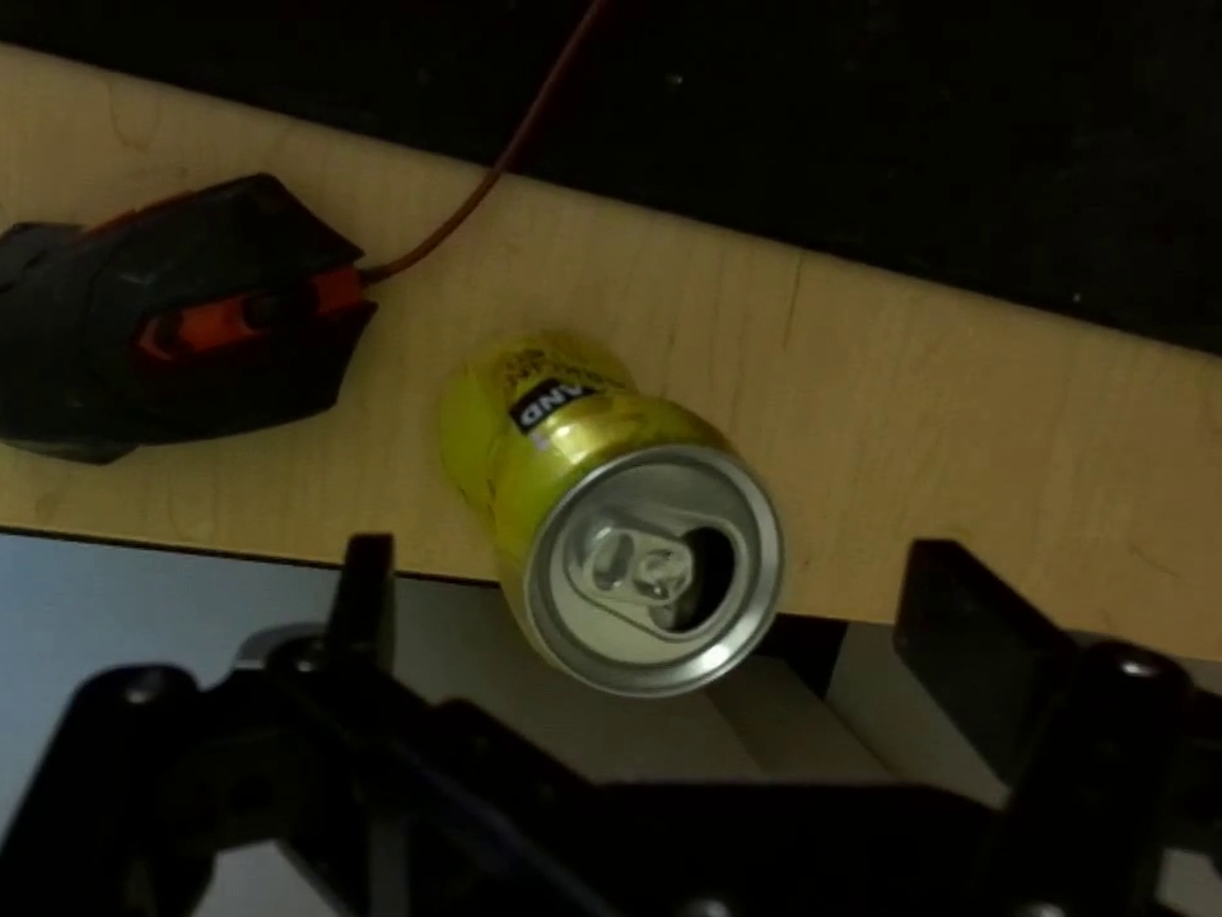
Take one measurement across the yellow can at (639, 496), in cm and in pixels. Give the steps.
Real size ≈ 5.0 cm
Endpoints: (496, 564), (735, 452)
Size in pixels = √((735 − 496)² + (564 − 452)²) = 264 px
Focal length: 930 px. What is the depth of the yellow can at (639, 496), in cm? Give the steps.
Depth = focal length × real size / size in pixels = 930 × 5.0 / 264 = 17.6 cm
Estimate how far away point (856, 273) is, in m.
0.289
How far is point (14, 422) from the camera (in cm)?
23.8
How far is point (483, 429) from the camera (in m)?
0.218
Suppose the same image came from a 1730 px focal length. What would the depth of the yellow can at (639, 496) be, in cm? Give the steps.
Depth = focal length × real size / size in pixels = 1730 × 5.0 / 264 = 32.8 cm
